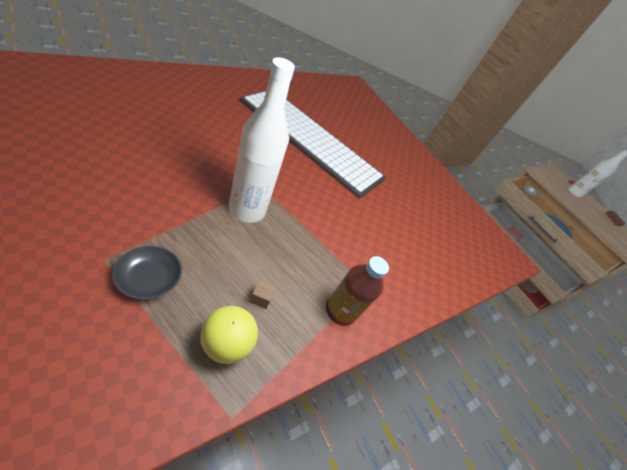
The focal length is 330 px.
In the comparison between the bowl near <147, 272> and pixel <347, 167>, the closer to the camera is the bowl near <147, 272>.
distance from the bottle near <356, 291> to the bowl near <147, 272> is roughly 0.331m
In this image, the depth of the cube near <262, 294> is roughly 0.537m.
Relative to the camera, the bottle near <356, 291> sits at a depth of 0.505m.
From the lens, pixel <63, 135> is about 0.647m away.
